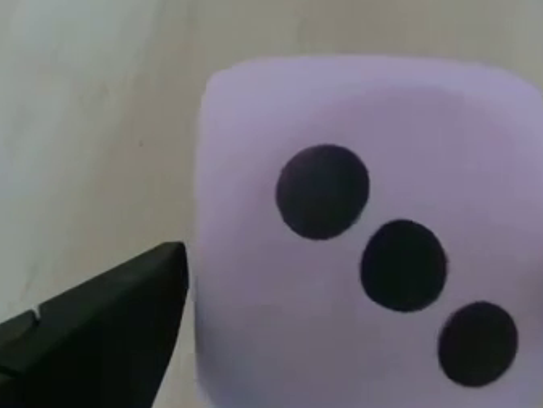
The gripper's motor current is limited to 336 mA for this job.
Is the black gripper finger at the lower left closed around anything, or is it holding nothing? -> The visible finger is not closed around anything.
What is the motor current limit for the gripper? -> 336 mA
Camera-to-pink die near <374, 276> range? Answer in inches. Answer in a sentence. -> I'd say 4.3 inches.
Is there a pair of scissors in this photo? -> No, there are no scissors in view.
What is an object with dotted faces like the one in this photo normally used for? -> Rolling numbers in games
